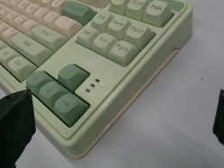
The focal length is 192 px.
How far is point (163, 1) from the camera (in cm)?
16.8
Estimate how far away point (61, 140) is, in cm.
12.0
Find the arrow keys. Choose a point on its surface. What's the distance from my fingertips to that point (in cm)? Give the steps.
Where the fingertips would meet: pixel (121, 94), depth ≈ 11.2 cm
Arrow keys: pixel (57, 93), depth ≈ 13.1 cm
Ahead = object depth - fingertip depth = 13.1 - 11.2 = 1.9 cm
Right of the fingertips ≈ -4.2 cm
Down from the fingertips ≈ 0.0 cm
Straight-line distance = sqrt(ahead^2 + right^2 + down^2) = sqrt(1.9^2 + (-4.2)^2 + 0.0^2) = 4.6 cm
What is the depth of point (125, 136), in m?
0.134
